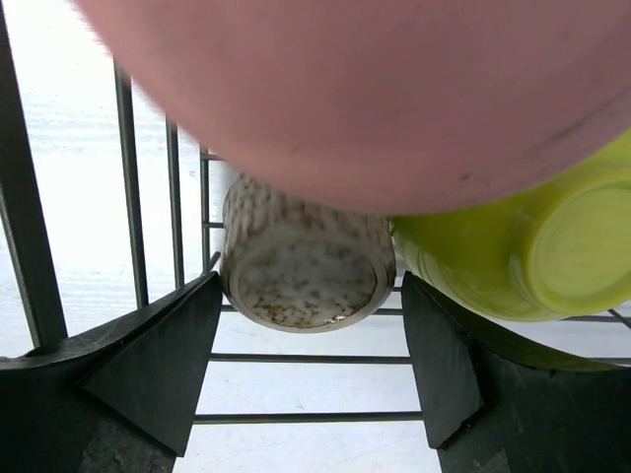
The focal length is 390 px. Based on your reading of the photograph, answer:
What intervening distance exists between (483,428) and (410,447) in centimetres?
25.1

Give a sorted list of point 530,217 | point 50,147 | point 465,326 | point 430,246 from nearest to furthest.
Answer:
1. point 465,326
2. point 530,217
3. point 430,246
4. point 50,147

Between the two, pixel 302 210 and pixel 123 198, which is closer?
pixel 302 210

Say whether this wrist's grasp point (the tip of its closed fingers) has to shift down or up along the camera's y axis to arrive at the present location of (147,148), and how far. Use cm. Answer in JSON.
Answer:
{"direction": "up", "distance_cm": 5.8}

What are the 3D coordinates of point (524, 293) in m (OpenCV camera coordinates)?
(0.068, 0.020, 0.131)

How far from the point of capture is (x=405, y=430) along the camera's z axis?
0.280 metres

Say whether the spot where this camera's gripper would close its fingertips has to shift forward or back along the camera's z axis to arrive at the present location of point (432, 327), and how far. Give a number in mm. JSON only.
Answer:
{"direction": "back", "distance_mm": 42}

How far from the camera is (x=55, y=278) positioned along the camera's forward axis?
0.201m

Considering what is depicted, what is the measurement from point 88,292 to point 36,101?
0.320 feet

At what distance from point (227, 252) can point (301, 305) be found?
3.3 cm

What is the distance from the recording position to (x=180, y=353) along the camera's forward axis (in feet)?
0.362

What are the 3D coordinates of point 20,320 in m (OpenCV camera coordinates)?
(-0.167, 0.047, 0.210)

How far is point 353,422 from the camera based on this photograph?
0.271 metres

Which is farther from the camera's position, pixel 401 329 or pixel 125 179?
pixel 401 329

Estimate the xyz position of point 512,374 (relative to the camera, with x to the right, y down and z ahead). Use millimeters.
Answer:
(31, 23, 63)

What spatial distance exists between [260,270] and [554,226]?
96 mm

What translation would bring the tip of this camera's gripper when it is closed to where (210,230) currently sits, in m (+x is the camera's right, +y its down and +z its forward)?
(-0.052, -0.021, 0.048)

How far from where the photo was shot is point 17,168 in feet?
0.576

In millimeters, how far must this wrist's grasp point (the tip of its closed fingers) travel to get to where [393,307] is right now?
96

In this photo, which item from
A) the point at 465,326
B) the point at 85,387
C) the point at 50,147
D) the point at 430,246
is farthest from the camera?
the point at 50,147

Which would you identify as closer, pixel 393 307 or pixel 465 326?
pixel 465 326

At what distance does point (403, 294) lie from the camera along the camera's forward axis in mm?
146

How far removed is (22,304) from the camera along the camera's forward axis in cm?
20.6

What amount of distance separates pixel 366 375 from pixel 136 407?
0.189 metres

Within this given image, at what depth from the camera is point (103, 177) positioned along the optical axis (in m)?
0.181

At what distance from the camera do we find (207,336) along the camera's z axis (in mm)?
135

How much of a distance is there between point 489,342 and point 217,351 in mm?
186
